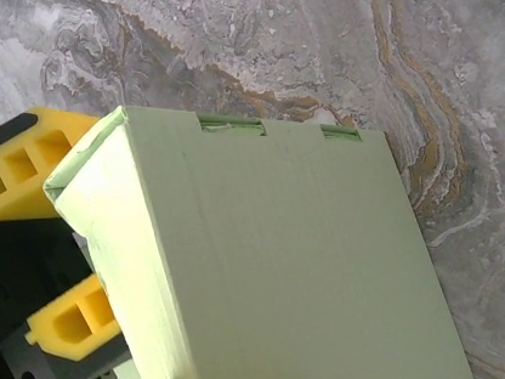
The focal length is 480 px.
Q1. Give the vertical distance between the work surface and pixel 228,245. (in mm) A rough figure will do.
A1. 85 millimeters

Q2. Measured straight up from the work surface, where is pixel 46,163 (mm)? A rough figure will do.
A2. 80 millimeters

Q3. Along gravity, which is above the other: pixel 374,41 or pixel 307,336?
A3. Pixel 307,336

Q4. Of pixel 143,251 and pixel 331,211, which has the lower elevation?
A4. Pixel 331,211

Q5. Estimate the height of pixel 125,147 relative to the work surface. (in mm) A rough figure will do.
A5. 99 millimeters

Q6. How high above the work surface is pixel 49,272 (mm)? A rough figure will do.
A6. 64 millimeters

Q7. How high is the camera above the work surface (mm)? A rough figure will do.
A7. 151 millimeters

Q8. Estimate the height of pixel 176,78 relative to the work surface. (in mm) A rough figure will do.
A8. 0 millimeters

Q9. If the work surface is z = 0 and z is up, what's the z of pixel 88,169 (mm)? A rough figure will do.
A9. 97 millimeters

